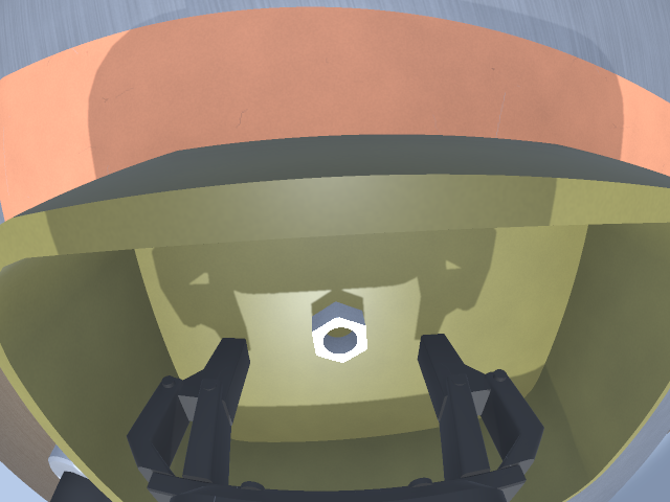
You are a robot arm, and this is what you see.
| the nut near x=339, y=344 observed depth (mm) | 124 |
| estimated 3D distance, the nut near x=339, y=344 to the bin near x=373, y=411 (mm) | 53 |
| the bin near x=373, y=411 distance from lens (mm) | 149 |
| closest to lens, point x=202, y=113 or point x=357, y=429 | point x=202, y=113 |
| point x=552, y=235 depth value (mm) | 116 |
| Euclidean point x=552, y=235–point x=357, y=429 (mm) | 133 |
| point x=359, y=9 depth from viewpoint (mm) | 83 |
